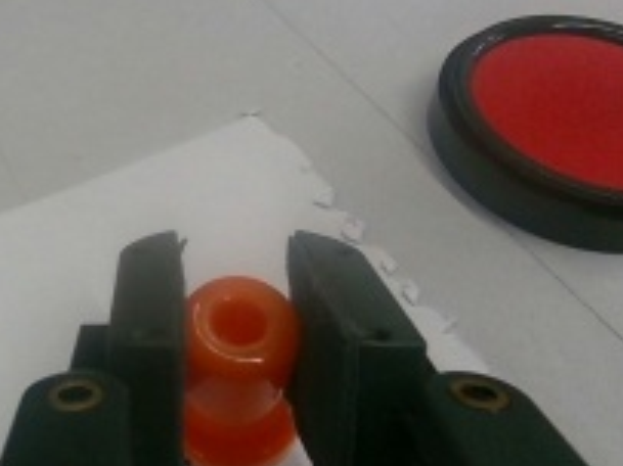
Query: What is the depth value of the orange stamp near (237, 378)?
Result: 8.5 centimeters
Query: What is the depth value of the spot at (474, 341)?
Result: 14.0 centimeters
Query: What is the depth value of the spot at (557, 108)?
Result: 16.9 centimeters
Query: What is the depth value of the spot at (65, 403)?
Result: 6.2 centimeters
